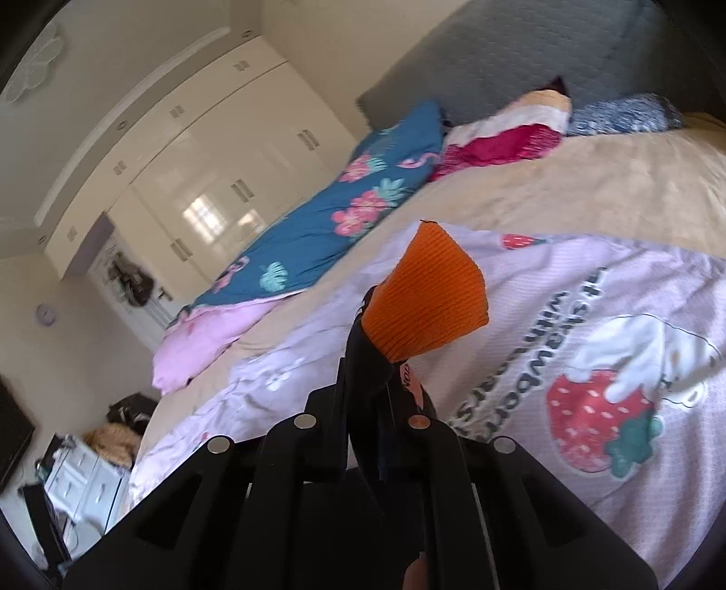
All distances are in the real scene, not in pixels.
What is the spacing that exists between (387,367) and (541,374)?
0.641 ft

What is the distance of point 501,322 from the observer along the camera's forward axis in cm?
27.4

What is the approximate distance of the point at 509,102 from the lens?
76.8 centimetres

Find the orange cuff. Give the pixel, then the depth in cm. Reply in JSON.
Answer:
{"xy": [427, 300], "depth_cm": 9.2}

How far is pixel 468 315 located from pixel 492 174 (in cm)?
74.7

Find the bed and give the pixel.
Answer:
[635, 182]

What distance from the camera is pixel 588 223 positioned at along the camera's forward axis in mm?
286

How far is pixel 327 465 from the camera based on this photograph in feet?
0.209

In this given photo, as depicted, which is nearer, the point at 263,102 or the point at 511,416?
the point at 511,416

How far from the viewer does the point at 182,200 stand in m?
2.093

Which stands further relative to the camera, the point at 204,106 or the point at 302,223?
the point at 204,106

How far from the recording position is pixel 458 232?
45.5cm

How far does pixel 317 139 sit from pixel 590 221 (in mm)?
2660

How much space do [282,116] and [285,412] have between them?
271.3cm

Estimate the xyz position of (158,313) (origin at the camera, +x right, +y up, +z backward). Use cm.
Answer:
(-237.8, -17.4, -263.4)

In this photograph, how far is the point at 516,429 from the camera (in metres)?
0.188

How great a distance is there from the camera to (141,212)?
195.6 cm

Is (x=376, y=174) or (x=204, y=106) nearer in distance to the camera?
(x=376, y=174)

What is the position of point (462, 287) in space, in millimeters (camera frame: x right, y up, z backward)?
(35, 4, -92)
